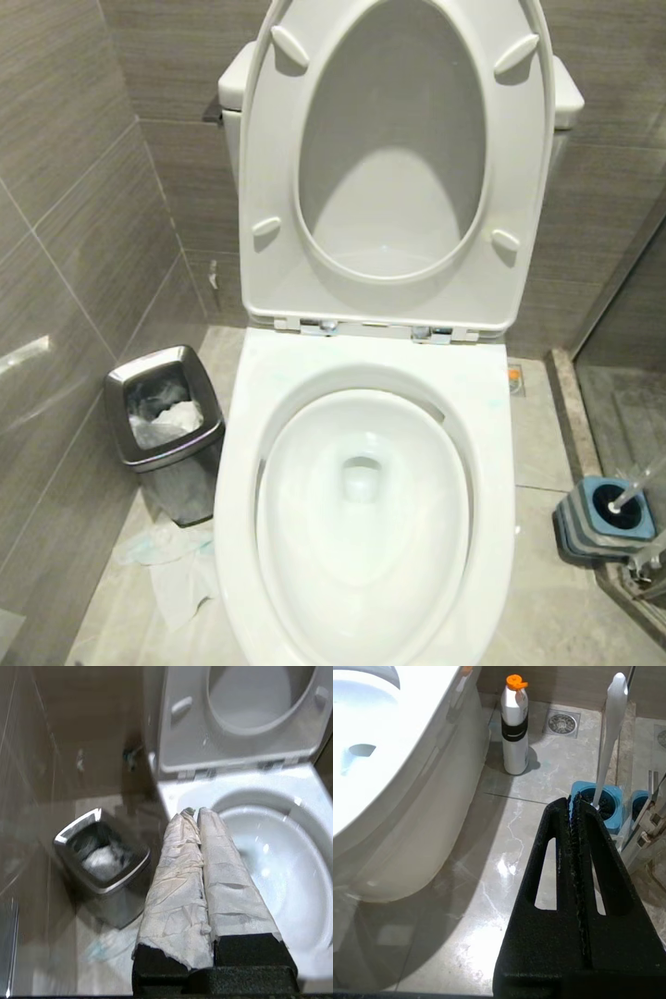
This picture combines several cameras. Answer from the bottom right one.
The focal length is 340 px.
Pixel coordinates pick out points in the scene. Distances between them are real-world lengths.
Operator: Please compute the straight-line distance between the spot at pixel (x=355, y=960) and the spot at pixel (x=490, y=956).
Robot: 272 mm.
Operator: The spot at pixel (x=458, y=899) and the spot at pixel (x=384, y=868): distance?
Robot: 180 mm.
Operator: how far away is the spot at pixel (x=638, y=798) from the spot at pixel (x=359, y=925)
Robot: 617 mm.
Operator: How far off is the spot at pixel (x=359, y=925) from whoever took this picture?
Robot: 749 mm.
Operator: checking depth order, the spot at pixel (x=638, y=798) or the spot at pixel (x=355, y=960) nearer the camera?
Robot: The spot at pixel (x=638, y=798).
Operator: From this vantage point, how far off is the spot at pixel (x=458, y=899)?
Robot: 747 mm.
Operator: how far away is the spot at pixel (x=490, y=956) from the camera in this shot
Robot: 688 mm.
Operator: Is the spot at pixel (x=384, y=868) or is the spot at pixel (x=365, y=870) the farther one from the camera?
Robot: The spot at pixel (x=384, y=868).
